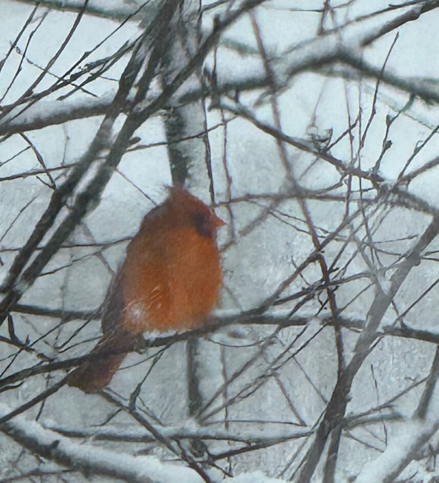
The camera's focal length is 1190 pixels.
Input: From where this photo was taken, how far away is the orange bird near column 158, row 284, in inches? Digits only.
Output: 39.3
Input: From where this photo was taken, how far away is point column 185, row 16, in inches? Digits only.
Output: 39.9
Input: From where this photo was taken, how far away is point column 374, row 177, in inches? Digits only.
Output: 40.2
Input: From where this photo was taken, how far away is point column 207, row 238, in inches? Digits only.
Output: 39.5
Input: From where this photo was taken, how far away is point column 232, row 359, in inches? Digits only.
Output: 39.5
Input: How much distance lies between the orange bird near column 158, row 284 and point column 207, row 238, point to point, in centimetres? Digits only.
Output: 5.7
